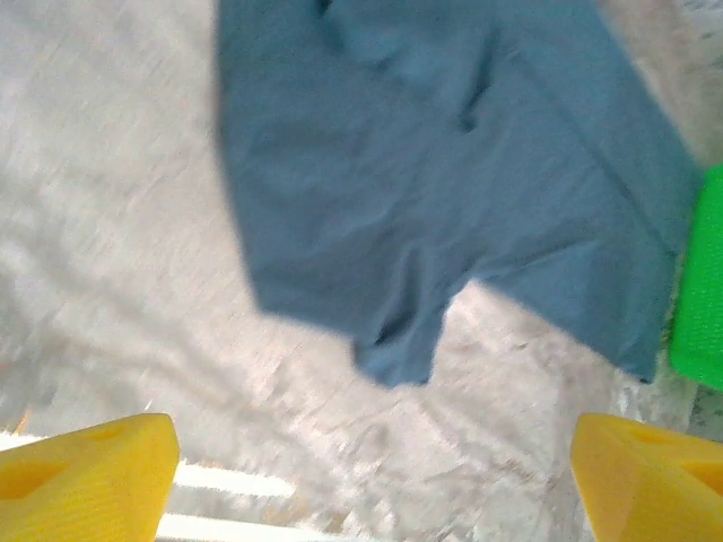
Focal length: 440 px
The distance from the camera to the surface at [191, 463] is 26.4 centimeters.
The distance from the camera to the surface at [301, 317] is 29.6 centimeters.
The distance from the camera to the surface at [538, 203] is 43.2 centimeters.
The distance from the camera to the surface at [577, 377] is 49.7 centimeters.
